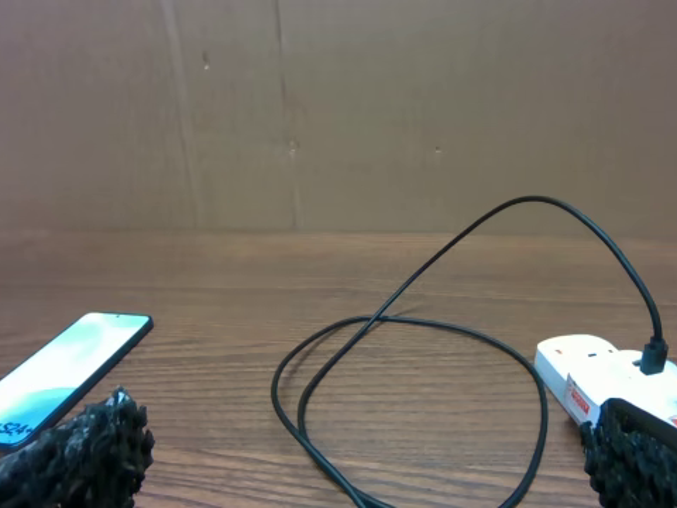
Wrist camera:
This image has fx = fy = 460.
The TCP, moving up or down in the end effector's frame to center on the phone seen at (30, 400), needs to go 0.18 m down.
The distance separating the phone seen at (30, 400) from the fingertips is 0.37 m.
